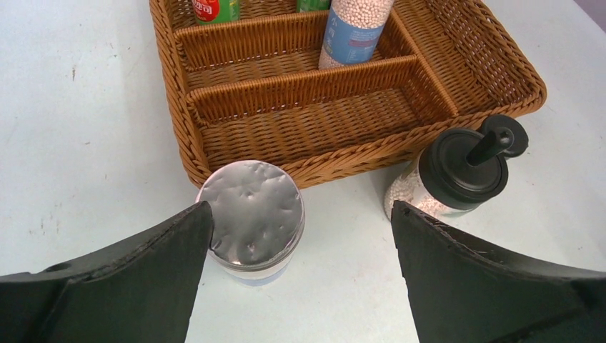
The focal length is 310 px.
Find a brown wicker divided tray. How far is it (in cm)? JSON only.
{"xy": [357, 153], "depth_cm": 27.9}
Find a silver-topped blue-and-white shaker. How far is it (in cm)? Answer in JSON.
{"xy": [250, 221], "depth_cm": 15.5}
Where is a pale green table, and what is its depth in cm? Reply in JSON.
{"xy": [71, 143], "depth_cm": 31.9}
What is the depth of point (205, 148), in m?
0.320
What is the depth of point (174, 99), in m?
0.280
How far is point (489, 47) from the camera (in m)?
0.388
